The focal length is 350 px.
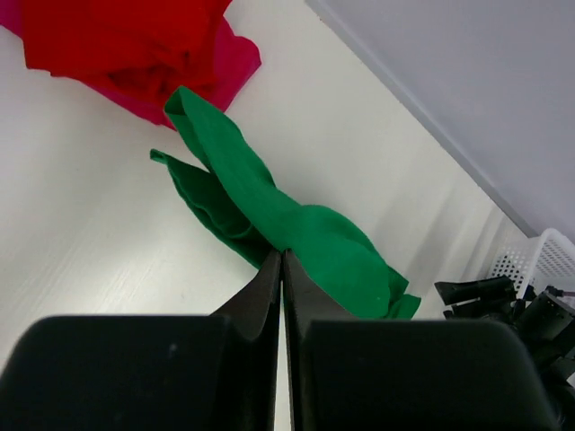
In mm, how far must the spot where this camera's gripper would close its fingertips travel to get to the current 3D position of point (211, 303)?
389

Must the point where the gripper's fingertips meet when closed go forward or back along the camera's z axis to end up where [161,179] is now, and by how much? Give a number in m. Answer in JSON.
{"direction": "forward", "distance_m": 0.326}

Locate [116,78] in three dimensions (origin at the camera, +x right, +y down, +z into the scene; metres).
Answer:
(-0.199, -0.160, 0.404)

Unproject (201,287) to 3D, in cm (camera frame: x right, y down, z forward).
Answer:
(-12.3, 10.0, 50.2)

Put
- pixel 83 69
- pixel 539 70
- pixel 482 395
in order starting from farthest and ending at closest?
pixel 539 70 → pixel 83 69 → pixel 482 395

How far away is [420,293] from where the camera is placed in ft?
2.217

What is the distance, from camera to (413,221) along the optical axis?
0.663 meters

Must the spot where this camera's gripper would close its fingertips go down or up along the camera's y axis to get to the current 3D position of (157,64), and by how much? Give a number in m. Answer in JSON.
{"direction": "up", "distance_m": 0.187}

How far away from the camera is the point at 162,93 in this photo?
40.9 cm

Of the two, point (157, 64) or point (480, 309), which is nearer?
point (157, 64)

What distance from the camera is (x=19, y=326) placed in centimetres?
41.4

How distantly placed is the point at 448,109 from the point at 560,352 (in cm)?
40.0

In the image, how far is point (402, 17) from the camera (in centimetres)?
49.9

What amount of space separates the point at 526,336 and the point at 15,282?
617 mm

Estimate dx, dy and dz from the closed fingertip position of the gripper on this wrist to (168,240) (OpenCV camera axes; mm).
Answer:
(-160, 13, 332)

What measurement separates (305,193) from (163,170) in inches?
8.49

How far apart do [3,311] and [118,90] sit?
29.0 centimetres

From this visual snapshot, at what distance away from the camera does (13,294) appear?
0.411 metres

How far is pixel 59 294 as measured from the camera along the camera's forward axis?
42.9 centimetres

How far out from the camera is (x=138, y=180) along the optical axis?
0.463m

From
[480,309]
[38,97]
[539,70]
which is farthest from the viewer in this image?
[480,309]

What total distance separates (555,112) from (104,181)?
2.065 feet

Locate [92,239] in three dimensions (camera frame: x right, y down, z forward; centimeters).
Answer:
(-24.7, 2.8, 44.3)

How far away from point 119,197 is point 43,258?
113 mm

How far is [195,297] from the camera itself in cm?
49.9

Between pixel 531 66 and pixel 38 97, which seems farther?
pixel 531 66

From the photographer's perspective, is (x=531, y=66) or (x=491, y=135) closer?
(x=531, y=66)
